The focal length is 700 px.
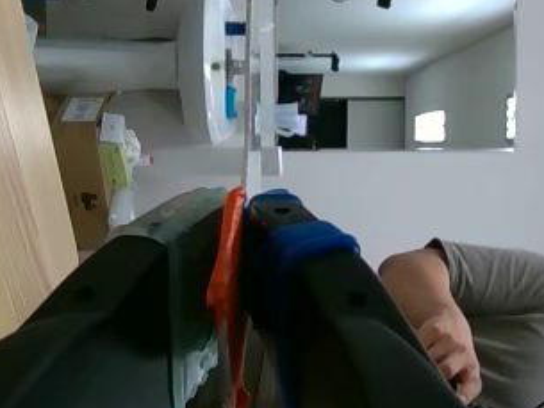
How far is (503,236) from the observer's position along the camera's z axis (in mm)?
2482

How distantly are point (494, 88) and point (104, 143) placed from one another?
1404mm

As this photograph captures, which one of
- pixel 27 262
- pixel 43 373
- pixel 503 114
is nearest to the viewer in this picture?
pixel 43 373

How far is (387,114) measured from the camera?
2700mm

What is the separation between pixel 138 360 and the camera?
93mm

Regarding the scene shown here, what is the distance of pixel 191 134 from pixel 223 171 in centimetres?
16.7

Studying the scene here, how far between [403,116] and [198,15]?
95.0cm

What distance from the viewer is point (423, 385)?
0.236ft

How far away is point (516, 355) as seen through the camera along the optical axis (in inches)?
40.53

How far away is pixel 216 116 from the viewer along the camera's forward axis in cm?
231.7

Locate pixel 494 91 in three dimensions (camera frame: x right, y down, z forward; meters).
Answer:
(0.821, -0.413, 2.522)

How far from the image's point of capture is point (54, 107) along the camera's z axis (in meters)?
2.20

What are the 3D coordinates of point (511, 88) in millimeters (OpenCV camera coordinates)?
(854, -414, 2445)

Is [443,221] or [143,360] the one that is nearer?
[143,360]

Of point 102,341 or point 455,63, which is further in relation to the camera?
point 455,63

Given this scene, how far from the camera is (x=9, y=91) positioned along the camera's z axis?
1.609 ft

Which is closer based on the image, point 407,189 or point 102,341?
point 102,341

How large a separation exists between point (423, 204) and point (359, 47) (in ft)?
2.20

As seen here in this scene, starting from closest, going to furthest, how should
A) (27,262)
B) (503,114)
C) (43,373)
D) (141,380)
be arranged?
(43,373)
(141,380)
(27,262)
(503,114)

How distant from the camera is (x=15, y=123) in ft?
1.63

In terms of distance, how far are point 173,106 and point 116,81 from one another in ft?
0.68

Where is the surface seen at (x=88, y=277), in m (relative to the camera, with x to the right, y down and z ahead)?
(-0.024, 0.010, 0.093)

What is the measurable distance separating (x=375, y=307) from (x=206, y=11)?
2.15m
